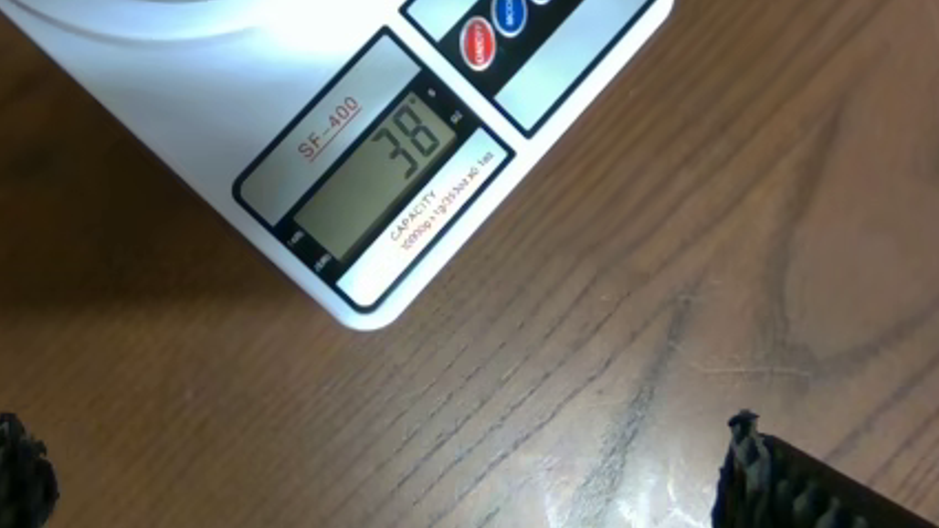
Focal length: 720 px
The scale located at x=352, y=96 on the left side of the tool?
yes

How far left or right should I steer the arm to line up with the display?
Estimate: 0.005 m right.

Is the display beyond where the jaws end up after a 0.29 m advance along their pointing direction?
no

What vertical offset, in the gripper frame, lies between the scale and the gripper's approach axis?
Move 0.012 m up.

Camera distance of the scale?
Close to 0.212 m.

